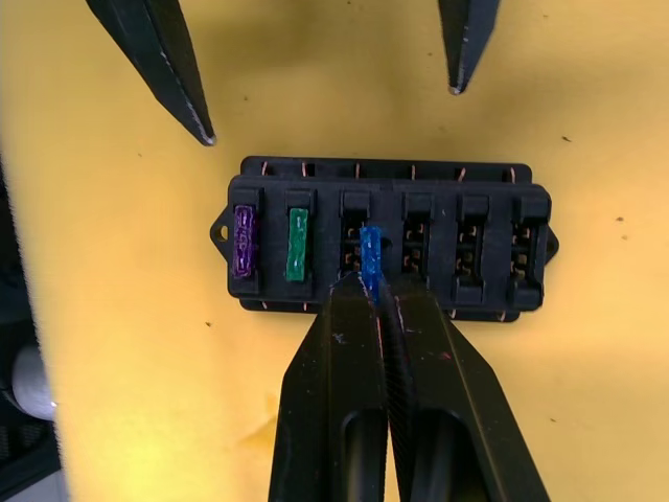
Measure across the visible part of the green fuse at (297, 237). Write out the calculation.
Real span ≈ 2.0 cm
Endpoints: (295, 281), (299, 209)
Apparent span = √((299 - 295)² + (281 - 209)²) = 72 px
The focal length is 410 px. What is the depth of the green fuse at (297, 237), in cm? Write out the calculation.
Distance from the camera = focal length · real span / apparent span = 410 · 2.0 / 72 = 11.4 cm
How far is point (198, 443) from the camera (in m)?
0.145
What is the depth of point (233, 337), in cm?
13.8
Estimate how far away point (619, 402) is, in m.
0.133
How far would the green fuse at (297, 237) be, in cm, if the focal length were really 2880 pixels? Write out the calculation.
Distance from the camera = focal length · real span / apparent span = 2880 · 2.0 / 72 = 80.0 cm
